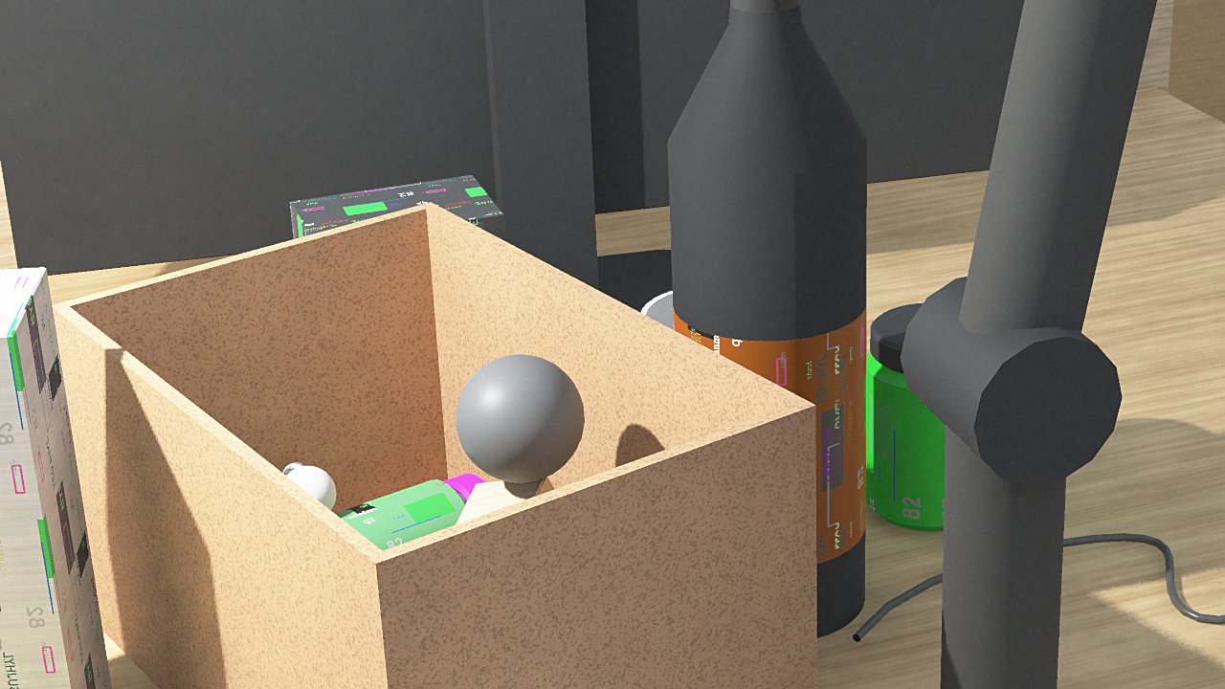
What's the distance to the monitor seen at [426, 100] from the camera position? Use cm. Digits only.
132.6

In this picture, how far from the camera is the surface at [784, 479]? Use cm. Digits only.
90.6

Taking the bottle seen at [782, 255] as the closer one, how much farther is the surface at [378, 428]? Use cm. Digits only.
16.8

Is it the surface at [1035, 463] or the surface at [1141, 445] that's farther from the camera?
surface at [1141, 445]

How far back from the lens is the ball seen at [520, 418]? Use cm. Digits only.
95.2

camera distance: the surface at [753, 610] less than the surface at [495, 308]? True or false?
True.

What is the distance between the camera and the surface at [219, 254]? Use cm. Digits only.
133.8

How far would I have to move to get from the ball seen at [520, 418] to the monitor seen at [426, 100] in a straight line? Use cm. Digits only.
41.8

